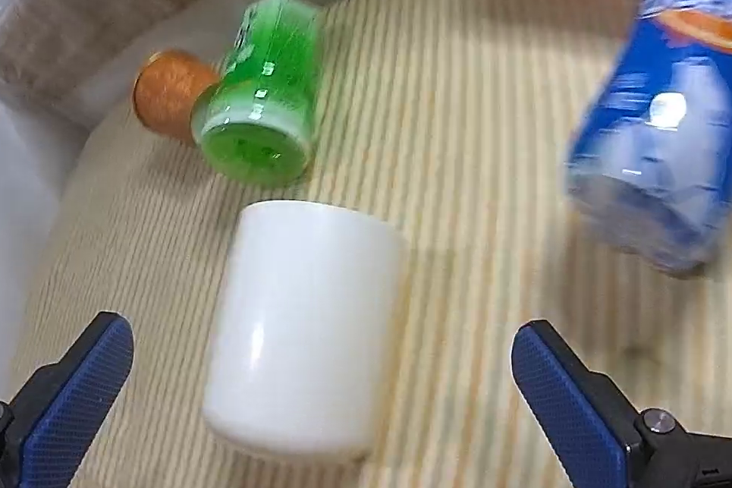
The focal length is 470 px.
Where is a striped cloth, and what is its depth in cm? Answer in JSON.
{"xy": [463, 73], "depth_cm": 24.6}
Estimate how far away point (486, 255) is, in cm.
19.1
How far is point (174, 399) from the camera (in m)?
0.263
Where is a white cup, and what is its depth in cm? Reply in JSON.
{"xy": [303, 330], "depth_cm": 15.9}
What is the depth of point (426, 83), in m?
0.258
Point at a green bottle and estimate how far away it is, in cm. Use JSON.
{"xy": [252, 124], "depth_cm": 24.4}
